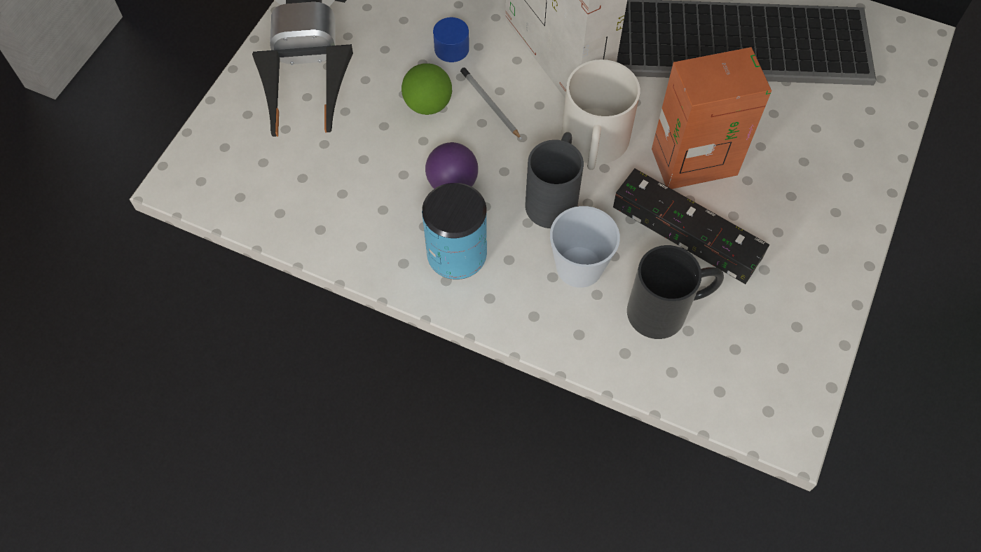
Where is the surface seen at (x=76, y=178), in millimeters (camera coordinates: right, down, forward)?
(-1002, -237, 2400)

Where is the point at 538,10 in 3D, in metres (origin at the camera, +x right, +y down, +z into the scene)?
(0.062, -0.344, 1.282)

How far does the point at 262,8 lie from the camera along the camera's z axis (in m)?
2.650

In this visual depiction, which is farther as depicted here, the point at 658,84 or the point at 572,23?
the point at 658,84

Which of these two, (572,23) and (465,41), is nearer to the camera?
(572,23)

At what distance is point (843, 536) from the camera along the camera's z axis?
200.4 cm

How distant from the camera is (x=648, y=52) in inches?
53.27

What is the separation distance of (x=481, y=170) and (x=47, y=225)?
147.5 cm

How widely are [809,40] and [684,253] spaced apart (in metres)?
0.451

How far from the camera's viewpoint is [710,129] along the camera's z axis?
116.6cm

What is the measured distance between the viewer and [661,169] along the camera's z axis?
1.276 m

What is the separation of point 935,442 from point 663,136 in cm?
123.9

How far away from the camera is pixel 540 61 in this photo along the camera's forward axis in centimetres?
135.5

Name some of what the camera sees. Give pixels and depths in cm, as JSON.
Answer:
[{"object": "cylinder", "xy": [451, 39], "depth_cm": 133.7}, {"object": "keyboard", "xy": [761, 26], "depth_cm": 137.8}]

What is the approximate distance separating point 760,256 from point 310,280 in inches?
21.62

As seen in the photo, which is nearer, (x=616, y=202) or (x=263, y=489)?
(x=616, y=202)

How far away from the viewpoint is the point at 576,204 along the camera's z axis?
122.5cm

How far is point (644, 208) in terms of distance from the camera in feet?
3.987
